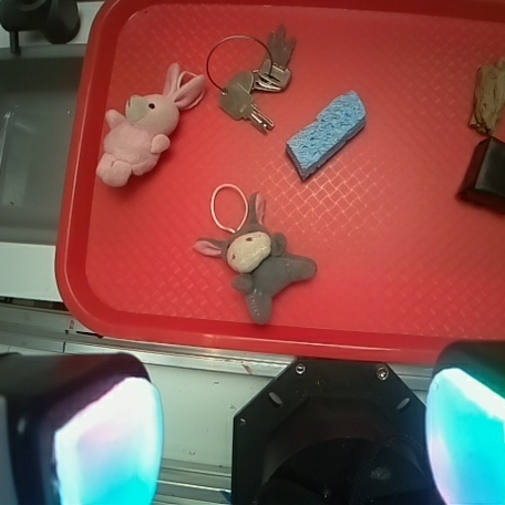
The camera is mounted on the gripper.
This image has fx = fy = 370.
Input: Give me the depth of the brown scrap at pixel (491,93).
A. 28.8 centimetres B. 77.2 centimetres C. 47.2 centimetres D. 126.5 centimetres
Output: A.
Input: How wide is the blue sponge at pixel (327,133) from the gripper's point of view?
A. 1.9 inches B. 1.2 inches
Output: B.
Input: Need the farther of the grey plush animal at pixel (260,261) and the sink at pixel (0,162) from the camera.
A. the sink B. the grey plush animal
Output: A.
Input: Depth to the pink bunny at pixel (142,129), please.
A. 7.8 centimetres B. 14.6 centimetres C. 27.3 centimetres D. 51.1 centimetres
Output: C.
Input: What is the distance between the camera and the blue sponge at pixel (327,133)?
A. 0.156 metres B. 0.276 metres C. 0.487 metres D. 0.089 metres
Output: B.
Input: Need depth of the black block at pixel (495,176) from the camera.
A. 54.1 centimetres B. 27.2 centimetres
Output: B.
